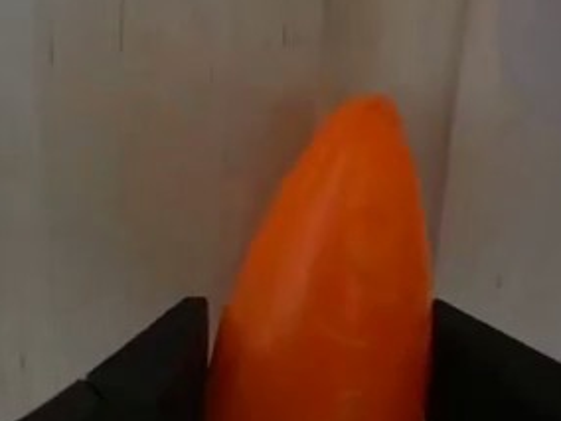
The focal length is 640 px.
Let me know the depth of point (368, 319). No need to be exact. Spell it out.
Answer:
Eighty-five millimetres
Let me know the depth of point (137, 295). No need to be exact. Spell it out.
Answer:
One hundred four millimetres
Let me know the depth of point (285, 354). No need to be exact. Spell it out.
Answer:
Eighty-five millimetres
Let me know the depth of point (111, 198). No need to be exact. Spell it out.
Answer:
Ninety-nine millimetres
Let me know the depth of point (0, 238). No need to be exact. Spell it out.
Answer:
Ninety-seven millimetres
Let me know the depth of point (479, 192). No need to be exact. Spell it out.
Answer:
One hundred eight millimetres
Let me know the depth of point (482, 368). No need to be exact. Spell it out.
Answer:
Eighty millimetres
